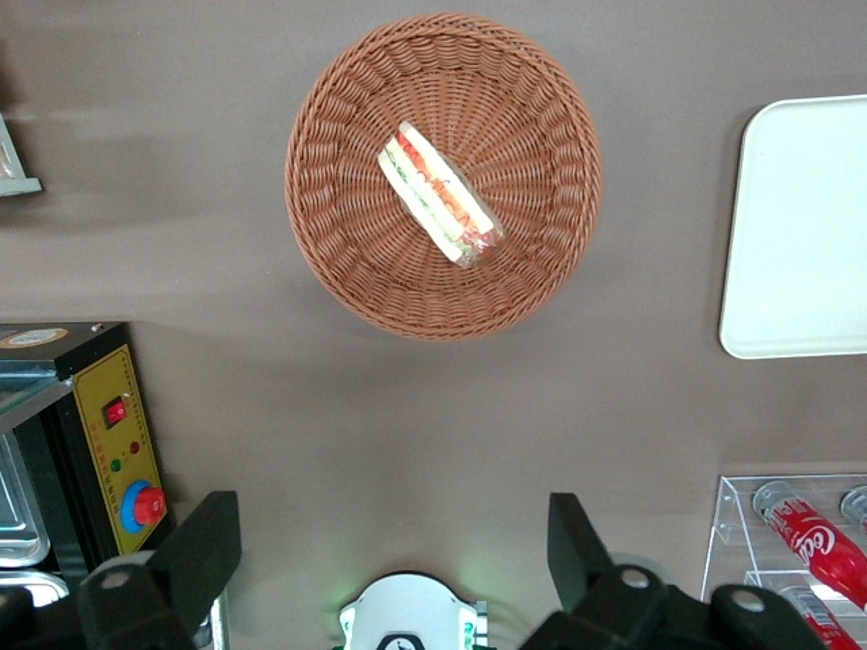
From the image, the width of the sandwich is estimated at 2.1in.
